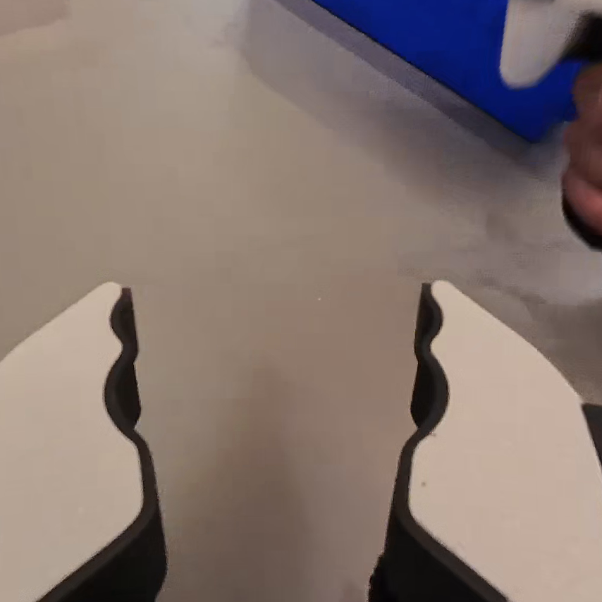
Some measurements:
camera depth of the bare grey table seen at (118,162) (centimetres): 29
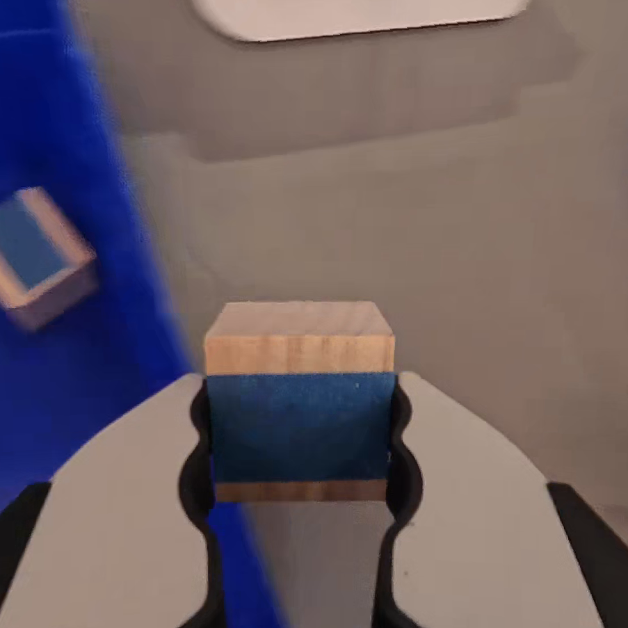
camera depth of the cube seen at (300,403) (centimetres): 12
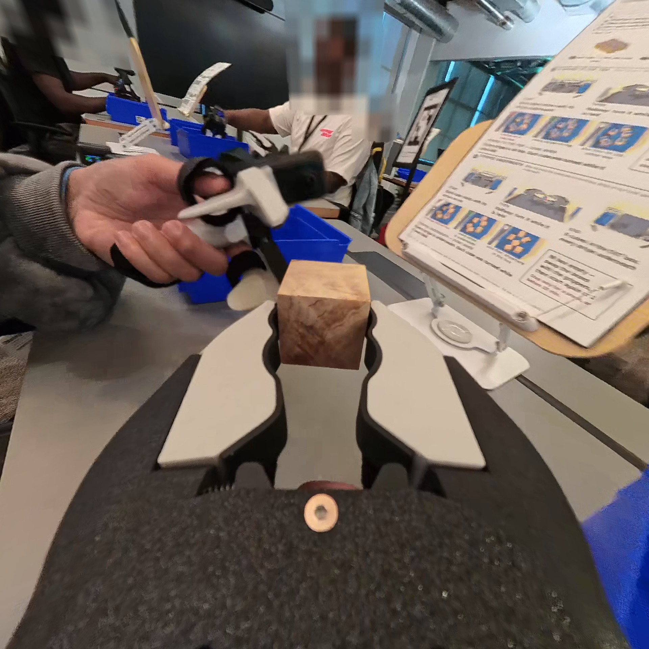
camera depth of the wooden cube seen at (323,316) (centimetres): 11
